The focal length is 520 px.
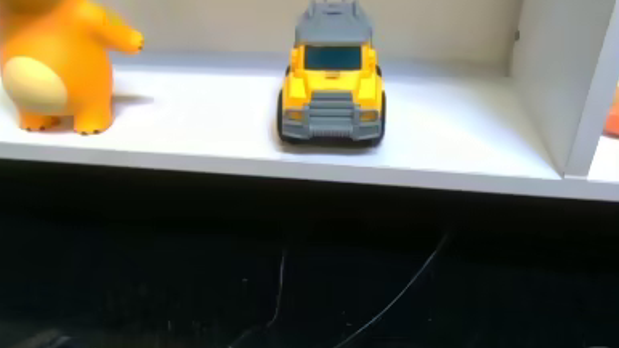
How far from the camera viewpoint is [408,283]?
342 millimetres

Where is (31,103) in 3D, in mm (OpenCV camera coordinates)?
(-168, -43, 313)

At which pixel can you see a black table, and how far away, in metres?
(278, 326), 0.308 metres

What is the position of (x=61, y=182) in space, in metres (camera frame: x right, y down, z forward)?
(-0.222, 0.007, 0.459)

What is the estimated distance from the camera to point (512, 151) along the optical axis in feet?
1.012

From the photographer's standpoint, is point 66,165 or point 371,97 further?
point 66,165

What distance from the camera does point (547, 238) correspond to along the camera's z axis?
15.11 inches

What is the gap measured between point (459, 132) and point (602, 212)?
0.166 meters

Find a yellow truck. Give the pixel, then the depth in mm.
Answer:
(332, 71), 292 mm

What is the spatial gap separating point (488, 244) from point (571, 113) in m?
0.129

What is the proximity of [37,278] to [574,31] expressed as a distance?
0.368 metres

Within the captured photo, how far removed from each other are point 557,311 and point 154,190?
32.2 centimetres

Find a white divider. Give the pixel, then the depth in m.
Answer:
(581, 36), 0.282 m

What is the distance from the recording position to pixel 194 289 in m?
0.337

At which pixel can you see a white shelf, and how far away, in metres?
(198, 133), 0.330 metres

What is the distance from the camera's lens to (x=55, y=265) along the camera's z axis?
1.181 ft

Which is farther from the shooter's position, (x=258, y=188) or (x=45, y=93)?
(x=258, y=188)

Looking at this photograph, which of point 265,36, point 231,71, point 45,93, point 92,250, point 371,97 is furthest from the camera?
point 265,36

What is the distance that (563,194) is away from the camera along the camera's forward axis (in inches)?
11.28

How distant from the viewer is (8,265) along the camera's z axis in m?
0.359

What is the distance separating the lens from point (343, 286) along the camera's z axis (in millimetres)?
340
